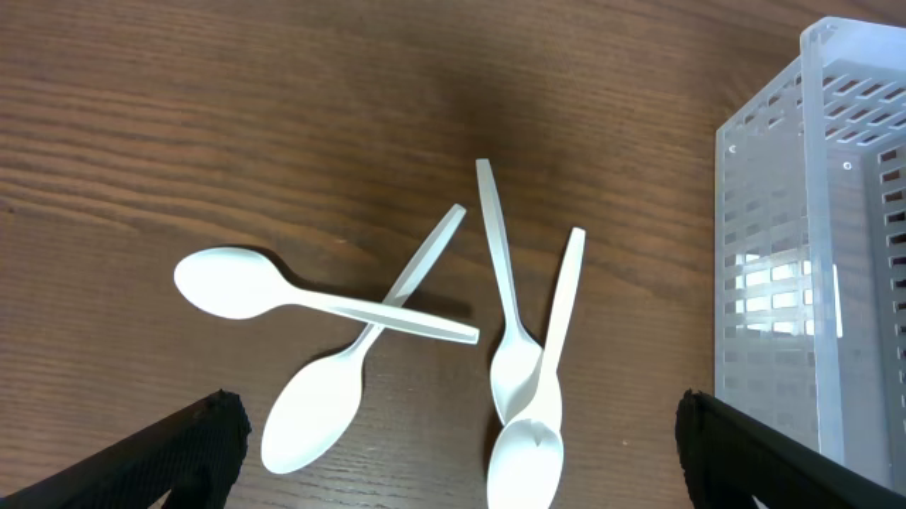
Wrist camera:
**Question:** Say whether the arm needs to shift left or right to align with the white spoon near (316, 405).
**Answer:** left

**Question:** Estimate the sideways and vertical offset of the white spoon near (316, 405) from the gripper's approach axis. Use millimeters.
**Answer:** 70 mm left; 98 mm down

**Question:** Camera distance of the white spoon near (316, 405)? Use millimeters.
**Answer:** 232 mm

